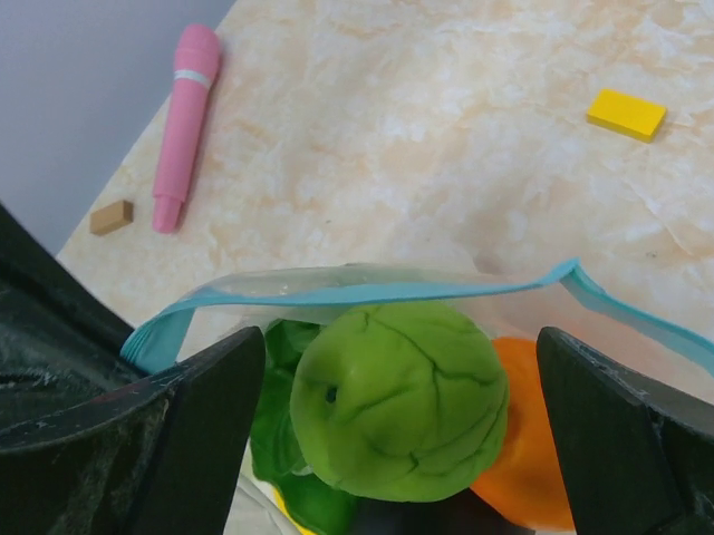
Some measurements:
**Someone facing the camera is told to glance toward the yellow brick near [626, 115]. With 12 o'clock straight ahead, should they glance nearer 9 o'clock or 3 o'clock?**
9 o'clock

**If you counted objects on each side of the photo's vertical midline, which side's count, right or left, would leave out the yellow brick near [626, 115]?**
left

